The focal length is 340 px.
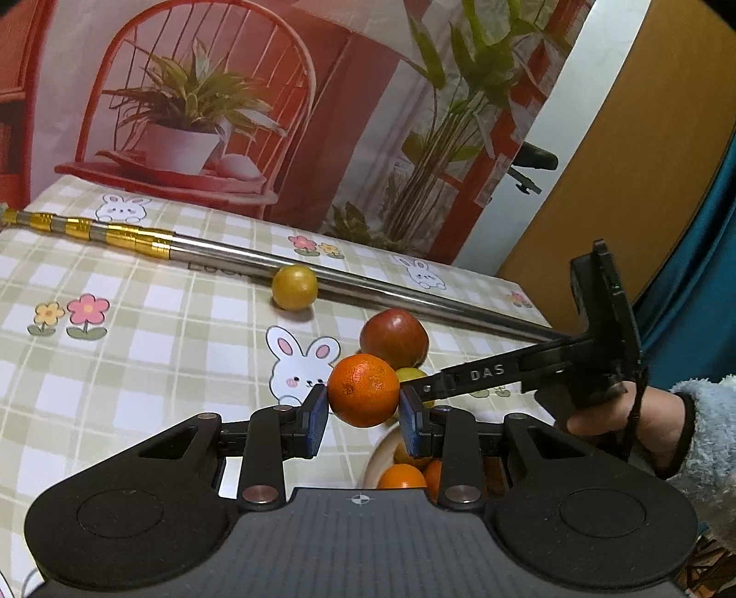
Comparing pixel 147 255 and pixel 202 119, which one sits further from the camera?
pixel 202 119

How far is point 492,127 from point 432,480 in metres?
0.745

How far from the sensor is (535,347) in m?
0.196

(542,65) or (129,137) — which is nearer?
(129,137)

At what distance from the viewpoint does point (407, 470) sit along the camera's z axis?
0.220 meters

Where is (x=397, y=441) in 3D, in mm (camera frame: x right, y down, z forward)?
(28, 102, 255)

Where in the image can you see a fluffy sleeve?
(699, 428)

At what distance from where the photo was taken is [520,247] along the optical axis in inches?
29.01

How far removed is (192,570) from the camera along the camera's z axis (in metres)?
0.038

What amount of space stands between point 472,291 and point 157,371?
515 mm

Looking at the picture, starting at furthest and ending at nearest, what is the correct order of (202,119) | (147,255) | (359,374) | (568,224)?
(568,224) → (202,119) → (147,255) → (359,374)

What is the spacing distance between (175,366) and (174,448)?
18.9 cm

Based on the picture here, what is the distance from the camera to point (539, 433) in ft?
0.271

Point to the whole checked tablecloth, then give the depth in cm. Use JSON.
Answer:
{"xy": [137, 345], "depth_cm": 23.6}

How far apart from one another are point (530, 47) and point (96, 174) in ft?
3.084

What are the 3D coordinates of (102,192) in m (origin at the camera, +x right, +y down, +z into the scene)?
(-0.366, -0.167, 0.365)

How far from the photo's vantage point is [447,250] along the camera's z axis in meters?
0.879

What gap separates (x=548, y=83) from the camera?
0.612 metres

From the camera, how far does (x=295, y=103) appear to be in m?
0.526

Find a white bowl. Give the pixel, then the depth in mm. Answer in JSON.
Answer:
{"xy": [377, 455], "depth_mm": 233}

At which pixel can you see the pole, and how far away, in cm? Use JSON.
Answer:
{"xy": [368, 280], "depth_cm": 40.8}
